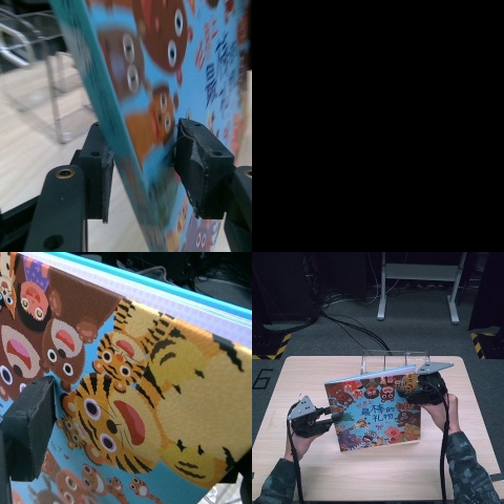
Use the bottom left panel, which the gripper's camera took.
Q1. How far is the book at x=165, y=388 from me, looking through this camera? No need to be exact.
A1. 7 centimeters

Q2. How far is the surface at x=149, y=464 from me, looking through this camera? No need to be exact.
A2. 8 centimeters

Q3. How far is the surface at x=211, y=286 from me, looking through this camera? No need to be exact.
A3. 184 centimeters

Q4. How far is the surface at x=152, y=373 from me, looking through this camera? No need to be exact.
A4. 7 centimeters

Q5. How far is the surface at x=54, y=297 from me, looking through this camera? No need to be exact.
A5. 8 centimeters

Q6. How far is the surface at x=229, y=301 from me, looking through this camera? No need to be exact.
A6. 173 centimeters

